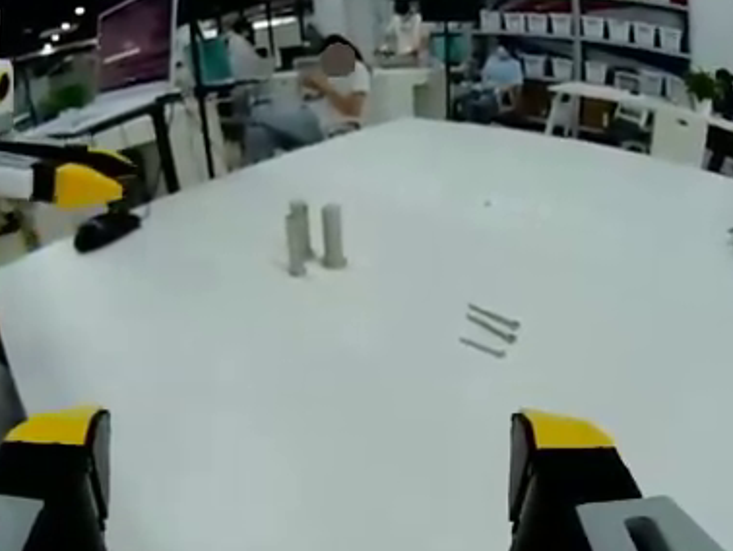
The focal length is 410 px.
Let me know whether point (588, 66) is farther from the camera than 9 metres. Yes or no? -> No
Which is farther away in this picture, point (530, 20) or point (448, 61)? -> Point (530, 20)
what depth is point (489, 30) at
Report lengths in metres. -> 4.56 metres
